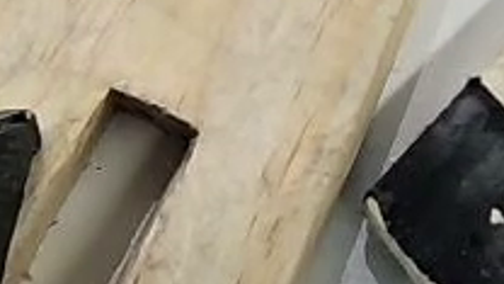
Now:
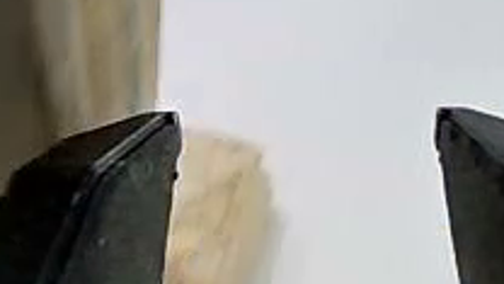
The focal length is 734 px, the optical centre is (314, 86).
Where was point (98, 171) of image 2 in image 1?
on the gripper
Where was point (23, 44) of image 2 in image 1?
moved
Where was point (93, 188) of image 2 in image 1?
on the gripper
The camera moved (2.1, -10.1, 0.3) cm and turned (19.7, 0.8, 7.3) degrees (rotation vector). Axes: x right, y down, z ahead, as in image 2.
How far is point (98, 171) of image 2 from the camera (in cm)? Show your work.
Same point in image 1: it moves with the camera, so can't triangulate
Depth ≈ 7.2 cm
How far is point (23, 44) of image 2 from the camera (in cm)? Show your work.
Same point in image 1: it moved, so can't triangulate
Depth ≈ 8.2 cm
